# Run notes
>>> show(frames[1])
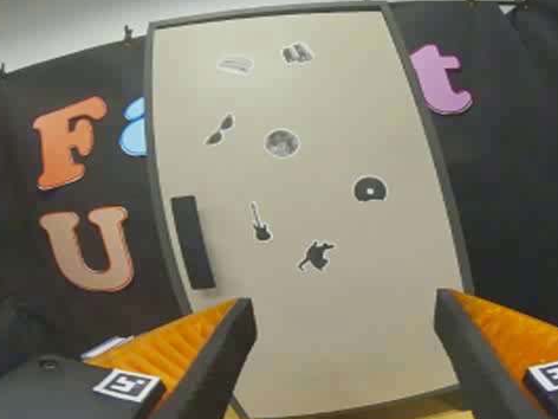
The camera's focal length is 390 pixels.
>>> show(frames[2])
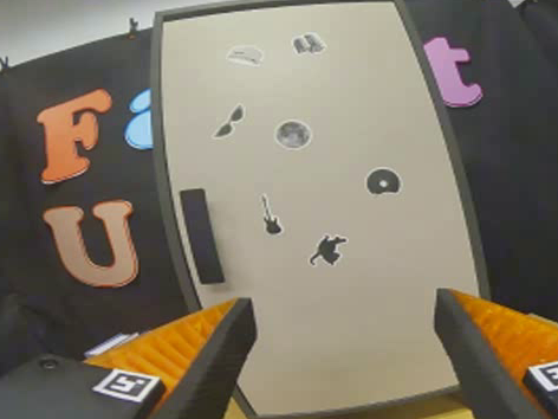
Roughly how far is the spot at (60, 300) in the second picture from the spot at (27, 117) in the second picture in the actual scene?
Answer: 82.0 cm
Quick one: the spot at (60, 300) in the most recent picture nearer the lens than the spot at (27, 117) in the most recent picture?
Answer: yes
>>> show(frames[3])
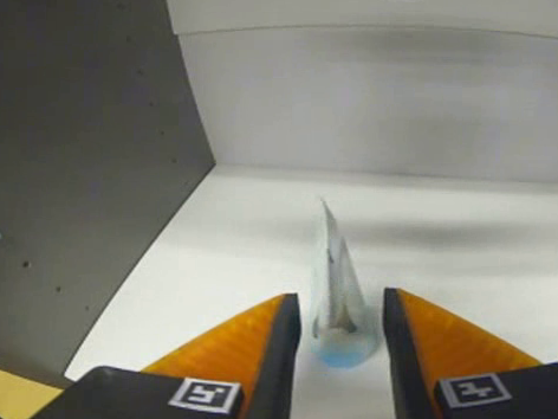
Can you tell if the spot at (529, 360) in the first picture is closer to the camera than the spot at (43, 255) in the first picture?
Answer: yes
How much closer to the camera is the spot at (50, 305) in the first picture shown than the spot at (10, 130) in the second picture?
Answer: 17.5 cm
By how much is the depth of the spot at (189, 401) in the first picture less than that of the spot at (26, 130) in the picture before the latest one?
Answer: 119.7 cm
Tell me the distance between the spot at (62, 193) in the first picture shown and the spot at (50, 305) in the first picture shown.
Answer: 44.5 cm
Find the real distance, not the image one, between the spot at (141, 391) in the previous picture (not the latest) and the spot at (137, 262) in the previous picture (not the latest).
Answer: 114.0 cm
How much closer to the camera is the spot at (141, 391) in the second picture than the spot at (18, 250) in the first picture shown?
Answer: 108.8 cm
